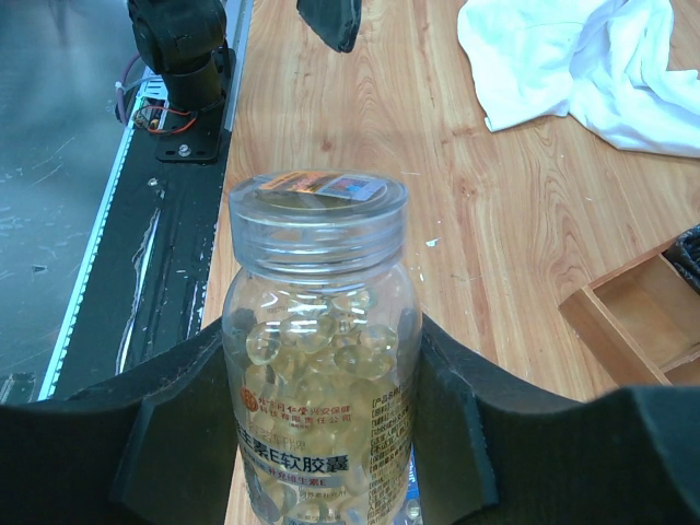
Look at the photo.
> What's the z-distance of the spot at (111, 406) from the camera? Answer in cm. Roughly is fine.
I'd say 6 cm.
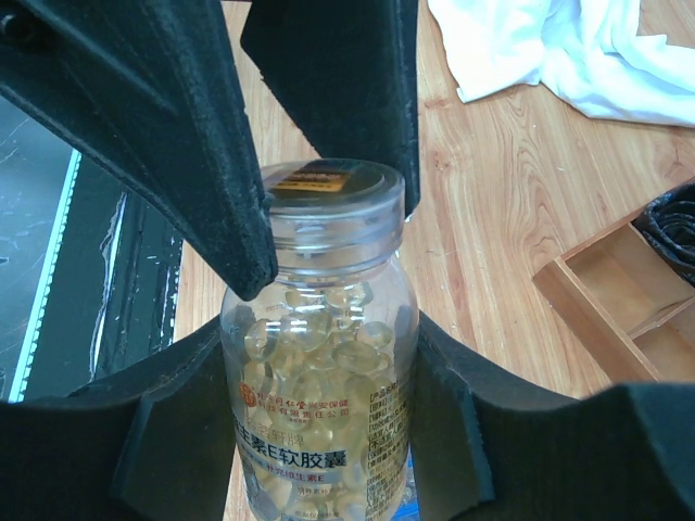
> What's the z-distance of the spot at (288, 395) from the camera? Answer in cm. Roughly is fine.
I'd say 9 cm.
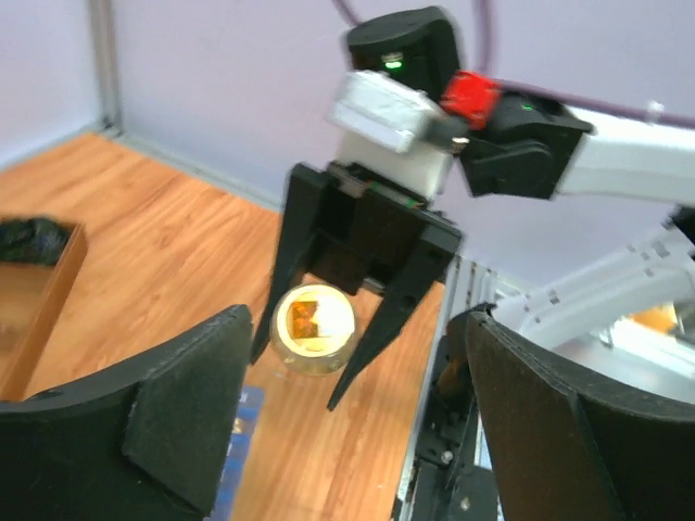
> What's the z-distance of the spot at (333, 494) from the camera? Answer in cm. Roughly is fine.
I'd say 44 cm.
